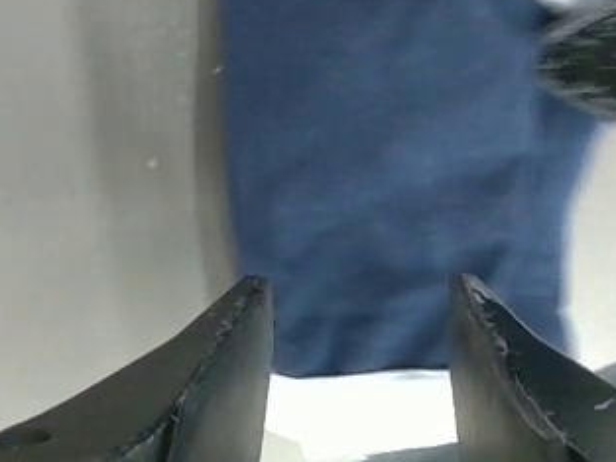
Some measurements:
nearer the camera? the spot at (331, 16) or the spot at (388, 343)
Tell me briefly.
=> The spot at (331, 16), by the look of it.
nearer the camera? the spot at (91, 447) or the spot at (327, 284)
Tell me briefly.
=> The spot at (91, 447), by the look of it.
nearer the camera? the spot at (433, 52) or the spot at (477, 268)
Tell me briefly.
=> The spot at (433, 52), by the look of it.
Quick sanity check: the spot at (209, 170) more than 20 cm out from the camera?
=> No.
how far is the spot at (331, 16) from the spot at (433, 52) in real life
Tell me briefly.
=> Straight line: 2.2 cm.
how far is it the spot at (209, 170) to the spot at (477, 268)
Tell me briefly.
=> About 6.5 cm apart.
